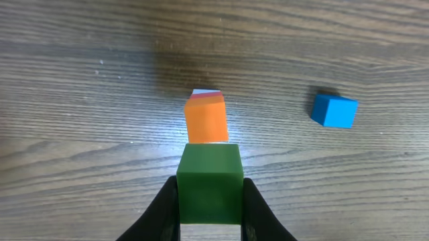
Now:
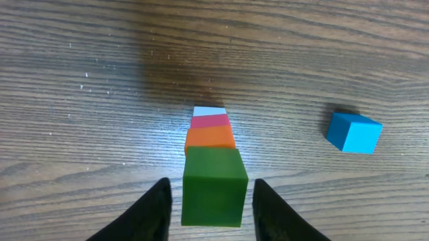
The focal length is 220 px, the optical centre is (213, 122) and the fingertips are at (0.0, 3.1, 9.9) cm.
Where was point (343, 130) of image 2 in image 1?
[325, 109]
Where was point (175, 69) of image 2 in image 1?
[177, 56]
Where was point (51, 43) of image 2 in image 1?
[74, 35]
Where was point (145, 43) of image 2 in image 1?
[151, 34]
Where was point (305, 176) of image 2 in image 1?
[295, 154]
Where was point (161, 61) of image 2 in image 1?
[165, 50]
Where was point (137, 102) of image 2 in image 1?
[144, 85]
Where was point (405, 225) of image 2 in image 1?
[390, 202]
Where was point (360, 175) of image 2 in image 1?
[344, 153]
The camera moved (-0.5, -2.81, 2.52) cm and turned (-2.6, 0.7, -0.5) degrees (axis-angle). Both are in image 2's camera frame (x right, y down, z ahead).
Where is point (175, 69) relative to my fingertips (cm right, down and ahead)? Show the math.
Match in image 1: (177, 56)
Lens distortion: small
Corrected for the turn = (177, 56) rotated by (2.6, -0.7, 0.5) degrees = (174, 44)
Disparity in y = 44 - 69 = -25 px
Pixels from centre = 44 - 122 = -78 px
Depth = (focal length * move down - pixels from centre * move ahead) / disparity = (220 * (-2.81) - (-78) * 2.52) / (-25) = (-618.2 - (-196.56)) / (-25) = -421.64 / (-25) = 16.9 cm
Right of the camera = (x - centre x) * depth / focal length = (175 - 213) * 16.9 / 220 = -2.9 cm
Down from the camera = (y - centre y) * depth / focal length = (69 - 122) * 16.9 / 220 = -4.1 cm
From the fingertips = (right, down, depth) - fingertips = (-2.9, -4.1, 16.9) - (0.0, 3.1, 9.9) = (-2.9, -7.2, 7.0) cm
Would the fingertips close on that exact spot? no
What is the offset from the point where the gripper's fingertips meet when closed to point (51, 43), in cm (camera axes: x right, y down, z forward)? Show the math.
Match in image 1: (74, 35)
Lens distortion: small
Corrected for the turn = (74, 35) rotated by (2.6, -0.7, 0.5) degrees = (68, 21)
Disparity in y = 21 - 43 = -22 px
Pixels from centre = 21 - 122 = -101 px
Depth = (focal length * move down - pixels from centre * move ahead) / disparity = (220 * (-2.81) - (-101) * 2.52) / (-22) = (-618.2 - (-254.52)) / (-22) = -363.68 / (-22) = 16.5 cm
Right of the camera ~ -12.3 cm
Down from the camera ~ -6.1 cm
From the fingertips = (right, down, depth) - fingertips = (-12.3, -6.1, 16.5) - (0.0, 3.1, 9.9) = (-12.3, -9.2, 6.6) cm
Would the fingertips close on that exact spot? no
